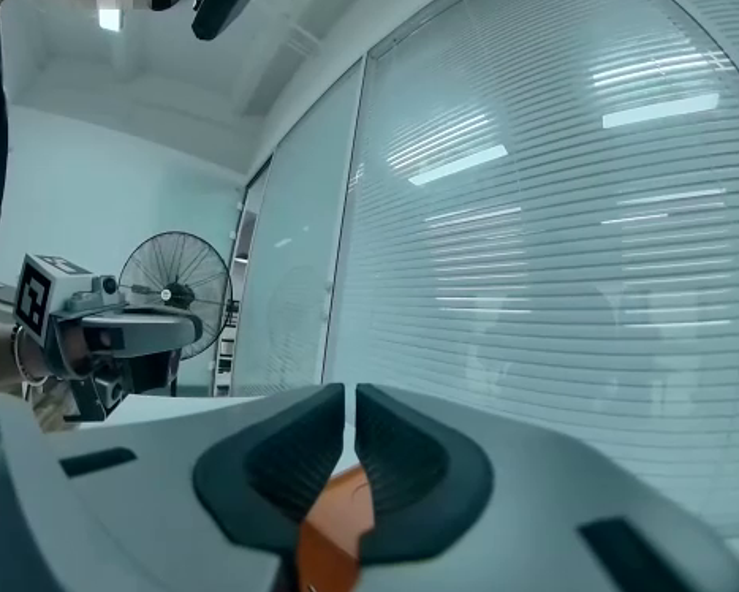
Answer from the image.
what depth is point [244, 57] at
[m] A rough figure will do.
The camera is 1.44 metres from point [244, 57].
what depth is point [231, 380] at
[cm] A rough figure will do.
Approximately 143 centimetres.
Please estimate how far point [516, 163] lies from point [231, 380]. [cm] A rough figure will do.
About 181 centimetres apart.
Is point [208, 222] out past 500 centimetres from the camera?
No
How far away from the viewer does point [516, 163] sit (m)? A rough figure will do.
Close to 0.40 metres.
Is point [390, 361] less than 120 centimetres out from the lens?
Yes
